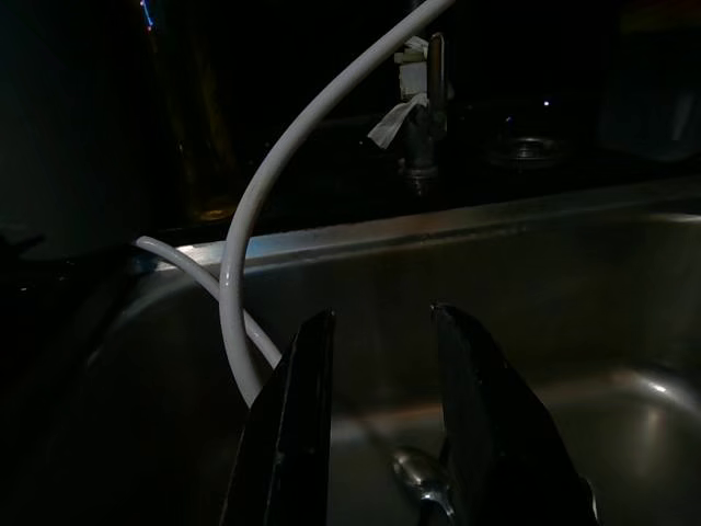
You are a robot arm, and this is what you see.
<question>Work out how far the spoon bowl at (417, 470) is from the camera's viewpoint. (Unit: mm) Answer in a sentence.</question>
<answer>In camera coordinates, the spoon bowl at (417, 470) has a depth of 383 millimeters.</answer>
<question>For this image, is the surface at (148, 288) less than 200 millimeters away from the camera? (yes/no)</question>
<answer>no</answer>
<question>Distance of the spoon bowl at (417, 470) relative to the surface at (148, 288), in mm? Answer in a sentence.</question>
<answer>A string stretched from the surface at (148, 288) to the spoon bowl at (417, 470) would measure 271 millimeters.</answer>
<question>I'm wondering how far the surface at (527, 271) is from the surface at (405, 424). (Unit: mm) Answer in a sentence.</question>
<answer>The distance from the surface at (405, 424) to the surface at (527, 271) is 180 millimeters.</answer>
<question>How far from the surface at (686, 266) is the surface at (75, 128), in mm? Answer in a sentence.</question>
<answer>Measured in 3D, the distance from the surface at (75, 128) to the surface at (686, 266) is 477 millimeters.</answer>
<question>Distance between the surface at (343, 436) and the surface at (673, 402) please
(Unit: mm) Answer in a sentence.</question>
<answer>In the real scene, the surface at (343, 436) and the surface at (673, 402) are separated by 297 millimeters, point to point.</answer>
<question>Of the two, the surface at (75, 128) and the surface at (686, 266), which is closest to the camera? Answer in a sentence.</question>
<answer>Between the surface at (75, 128) and the surface at (686, 266), the one more in the foreground is the surface at (75, 128).</answer>
